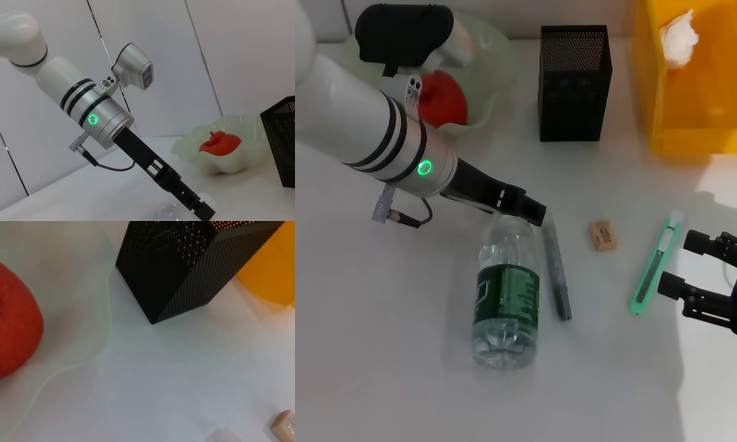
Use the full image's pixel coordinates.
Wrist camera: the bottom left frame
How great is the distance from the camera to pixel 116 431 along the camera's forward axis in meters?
0.199

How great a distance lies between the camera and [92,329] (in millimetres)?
229

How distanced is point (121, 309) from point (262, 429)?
6.17 inches

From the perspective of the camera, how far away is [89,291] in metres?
0.238

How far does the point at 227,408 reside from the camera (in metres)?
0.236

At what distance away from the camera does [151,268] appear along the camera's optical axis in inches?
8.68

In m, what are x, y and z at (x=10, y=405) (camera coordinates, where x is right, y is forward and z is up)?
(-0.087, 0.185, -0.047)

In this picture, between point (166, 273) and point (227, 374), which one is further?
point (227, 374)

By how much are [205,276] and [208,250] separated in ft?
0.121

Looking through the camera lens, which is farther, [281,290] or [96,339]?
[281,290]

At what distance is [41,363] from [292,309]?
273 mm

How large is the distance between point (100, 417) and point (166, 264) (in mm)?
119

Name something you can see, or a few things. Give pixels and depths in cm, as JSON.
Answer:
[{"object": "black pen holder", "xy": [184, 262], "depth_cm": 19.0}]

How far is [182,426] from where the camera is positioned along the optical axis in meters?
0.216

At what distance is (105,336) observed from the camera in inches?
9.07

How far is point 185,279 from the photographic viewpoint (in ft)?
0.642

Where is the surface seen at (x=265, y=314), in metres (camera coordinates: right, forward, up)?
(0.130, 0.304, 0.020)

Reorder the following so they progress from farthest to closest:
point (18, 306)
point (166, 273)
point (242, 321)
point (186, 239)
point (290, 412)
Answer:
point (242, 321) → point (290, 412) → point (166, 273) → point (186, 239) → point (18, 306)
